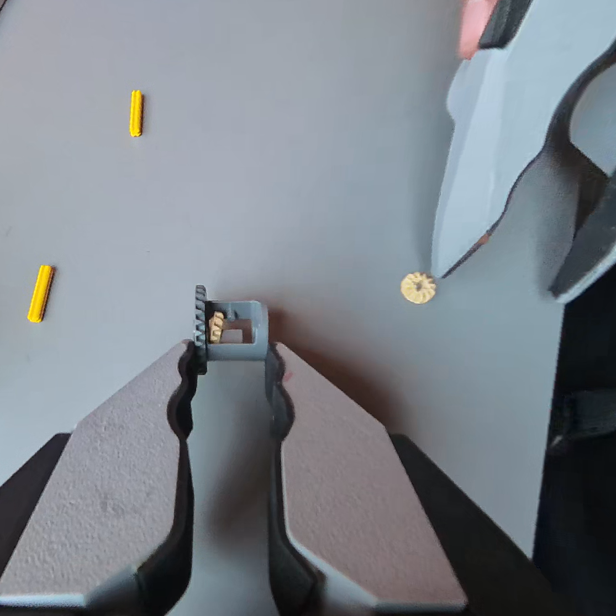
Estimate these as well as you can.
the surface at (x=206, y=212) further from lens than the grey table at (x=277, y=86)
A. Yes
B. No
B.
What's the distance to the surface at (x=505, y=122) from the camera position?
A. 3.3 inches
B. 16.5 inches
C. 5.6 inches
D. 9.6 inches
C.
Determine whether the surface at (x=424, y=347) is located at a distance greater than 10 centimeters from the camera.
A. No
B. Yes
B.
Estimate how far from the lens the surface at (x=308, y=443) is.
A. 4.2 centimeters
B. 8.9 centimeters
B.
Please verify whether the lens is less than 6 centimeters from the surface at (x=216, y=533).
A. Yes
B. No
B.
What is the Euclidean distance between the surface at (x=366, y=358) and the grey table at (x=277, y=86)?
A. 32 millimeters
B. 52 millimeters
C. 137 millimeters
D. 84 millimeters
C.
